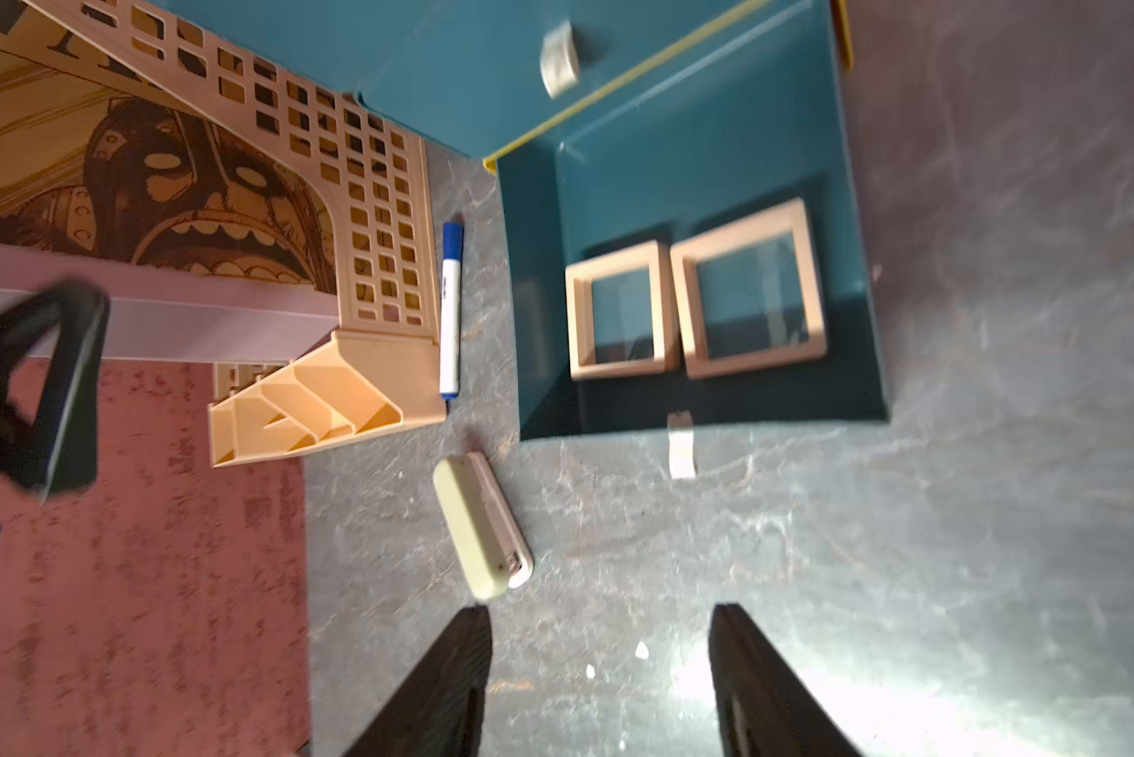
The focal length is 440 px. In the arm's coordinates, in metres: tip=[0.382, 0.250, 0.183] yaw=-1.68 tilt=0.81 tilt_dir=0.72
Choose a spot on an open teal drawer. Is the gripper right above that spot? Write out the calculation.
Open teal drawer: pixel (653, 190)
Where the gripper would land: (792, 503)
Gap right in the image ≈ -0.075 m
Gap up in the image ≈ 0.171 m
Image right, in the arm's axes = (cos(yaw), sin(yaw)) = (cos(-1.68), sin(-1.68)) = (-0.109, -0.994)
Image up, in the arm's axes = (-sin(yaw), cos(yaw)) = (0.994, -0.109)
Move = gap right × image right + gap up × image up = -0.075 × (-0.109, -0.994) + 0.171 × (0.994, -0.109) = (0.178, 0.056) m
Target = tip + move = (0.382, 0.250) + (0.178, 0.056) = (0.560, 0.306) m
Length of the move = √(0.178² + 0.056²) = 0.187 m
Lined up (within 0.02 m)? 0.187 ≥ 0.02, so no
